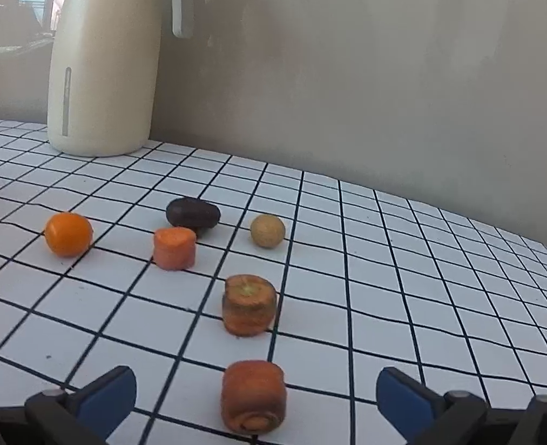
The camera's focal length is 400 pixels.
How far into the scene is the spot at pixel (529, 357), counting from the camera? about 0.257 metres
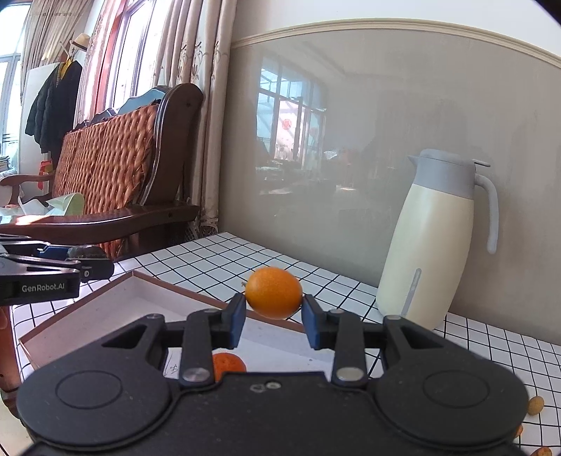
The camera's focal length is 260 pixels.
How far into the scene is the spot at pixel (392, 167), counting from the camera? about 0.455 metres
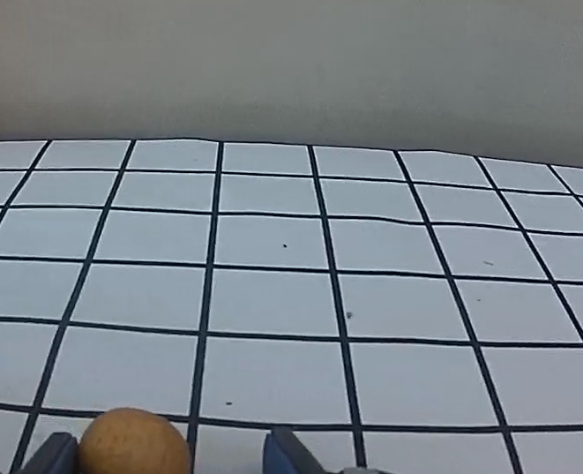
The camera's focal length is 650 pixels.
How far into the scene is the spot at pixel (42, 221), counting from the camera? about 0.266 metres
